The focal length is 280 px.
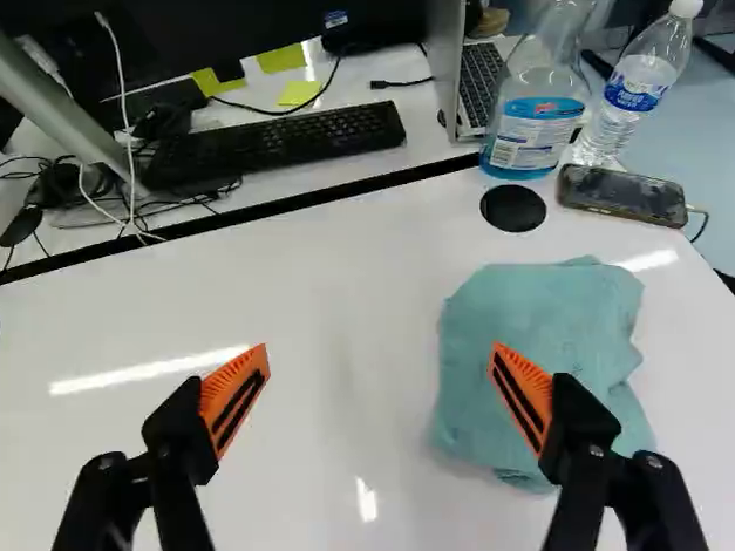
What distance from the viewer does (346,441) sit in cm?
28.0

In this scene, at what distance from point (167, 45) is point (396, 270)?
0.43m

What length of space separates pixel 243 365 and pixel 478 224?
355mm

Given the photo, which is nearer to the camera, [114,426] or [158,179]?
[114,426]

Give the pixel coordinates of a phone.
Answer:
[621, 196]

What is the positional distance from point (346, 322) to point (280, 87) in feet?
1.87

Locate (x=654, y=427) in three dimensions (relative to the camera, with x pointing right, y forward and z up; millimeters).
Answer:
(281, 251, -148)

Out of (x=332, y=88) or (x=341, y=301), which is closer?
(x=341, y=301)

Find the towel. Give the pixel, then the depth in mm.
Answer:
(557, 332), 268 mm

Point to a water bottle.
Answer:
(639, 79)

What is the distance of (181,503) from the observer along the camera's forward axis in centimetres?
8.6

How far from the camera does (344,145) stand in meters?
0.48

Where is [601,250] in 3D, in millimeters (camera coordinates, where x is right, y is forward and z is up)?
(305, 354, 33)

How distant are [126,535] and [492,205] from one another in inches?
18.03

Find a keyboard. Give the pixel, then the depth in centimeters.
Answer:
(283, 138), 49.3 centimeters

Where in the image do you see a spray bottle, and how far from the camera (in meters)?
(535,114), 0.341 meters

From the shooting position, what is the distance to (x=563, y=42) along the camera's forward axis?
0.30 metres

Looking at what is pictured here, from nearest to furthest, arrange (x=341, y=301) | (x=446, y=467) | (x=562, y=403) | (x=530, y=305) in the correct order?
(x=562, y=403)
(x=446, y=467)
(x=530, y=305)
(x=341, y=301)

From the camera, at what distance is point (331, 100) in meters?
0.58

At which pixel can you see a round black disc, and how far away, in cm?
(512, 208), 40.2 cm

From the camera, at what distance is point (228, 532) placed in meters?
0.25

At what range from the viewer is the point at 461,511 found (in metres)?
0.24

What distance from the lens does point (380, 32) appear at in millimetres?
640
